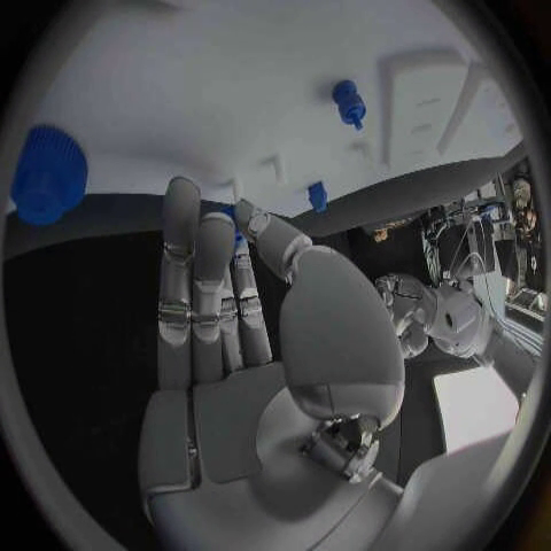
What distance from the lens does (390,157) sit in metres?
0.11

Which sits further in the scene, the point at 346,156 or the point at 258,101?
the point at 346,156

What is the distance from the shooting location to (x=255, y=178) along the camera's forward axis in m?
0.13

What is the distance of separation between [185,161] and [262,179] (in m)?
0.07

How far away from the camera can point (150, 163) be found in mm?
72

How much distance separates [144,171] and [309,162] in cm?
13.0

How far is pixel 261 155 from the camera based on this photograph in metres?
0.10

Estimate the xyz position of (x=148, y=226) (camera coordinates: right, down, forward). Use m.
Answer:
(-0.159, -0.050, 0.160)

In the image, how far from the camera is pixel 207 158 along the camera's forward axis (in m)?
0.09

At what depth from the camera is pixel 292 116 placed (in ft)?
0.23

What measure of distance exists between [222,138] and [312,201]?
0.12 m

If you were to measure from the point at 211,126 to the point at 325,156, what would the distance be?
9.4 centimetres

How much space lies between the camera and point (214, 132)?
2.80 inches

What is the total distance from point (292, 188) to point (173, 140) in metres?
0.13

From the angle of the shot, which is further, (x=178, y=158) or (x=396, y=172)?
(x=396, y=172)

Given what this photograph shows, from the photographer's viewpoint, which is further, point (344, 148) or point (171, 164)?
point (344, 148)

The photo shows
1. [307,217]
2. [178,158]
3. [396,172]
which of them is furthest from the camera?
[307,217]

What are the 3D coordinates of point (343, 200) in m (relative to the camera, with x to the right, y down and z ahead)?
(0.130, -0.106, 0.244)

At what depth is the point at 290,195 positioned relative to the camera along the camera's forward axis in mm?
183

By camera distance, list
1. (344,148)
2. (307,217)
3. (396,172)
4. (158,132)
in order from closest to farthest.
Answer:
(158,132) < (344,148) < (396,172) < (307,217)

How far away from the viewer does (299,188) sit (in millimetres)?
168

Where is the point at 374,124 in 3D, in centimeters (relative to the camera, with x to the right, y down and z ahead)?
(7.4, -8.5, 7.4)

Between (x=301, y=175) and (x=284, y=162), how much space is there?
3.1cm
